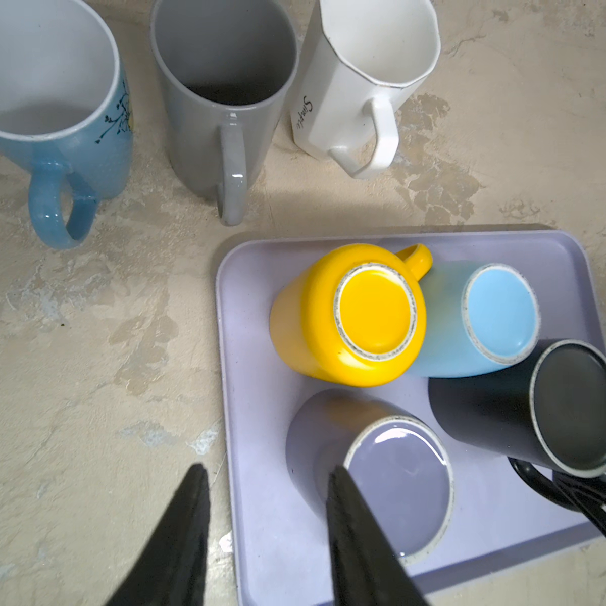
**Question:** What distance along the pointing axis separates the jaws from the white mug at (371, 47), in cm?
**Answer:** 24.2 centimeters

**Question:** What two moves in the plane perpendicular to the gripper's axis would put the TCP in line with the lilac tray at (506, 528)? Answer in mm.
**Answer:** Right by 201 millimeters; down by 218 millimeters

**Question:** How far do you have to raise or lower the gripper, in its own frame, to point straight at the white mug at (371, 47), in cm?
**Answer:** Up by 12.8 centimeters

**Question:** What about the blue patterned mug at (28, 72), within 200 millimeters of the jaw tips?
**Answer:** No

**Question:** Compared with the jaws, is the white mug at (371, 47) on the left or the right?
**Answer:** Right

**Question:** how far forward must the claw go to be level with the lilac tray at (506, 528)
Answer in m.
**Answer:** 0.115 meters

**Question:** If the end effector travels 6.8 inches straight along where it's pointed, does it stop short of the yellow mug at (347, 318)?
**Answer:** No

